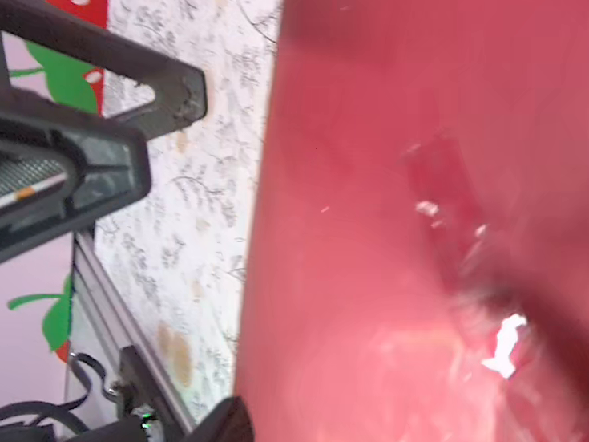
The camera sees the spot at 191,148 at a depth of 45cm.
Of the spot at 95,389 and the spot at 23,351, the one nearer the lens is the spot at 95,389.
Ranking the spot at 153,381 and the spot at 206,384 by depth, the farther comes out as the spot at 153,381.
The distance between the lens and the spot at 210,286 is 44cm.
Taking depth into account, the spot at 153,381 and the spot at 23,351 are 32cm apart.
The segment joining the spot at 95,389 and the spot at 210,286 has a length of 27cm.
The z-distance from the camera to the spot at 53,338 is 81cm.
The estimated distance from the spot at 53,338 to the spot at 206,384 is 42cm.
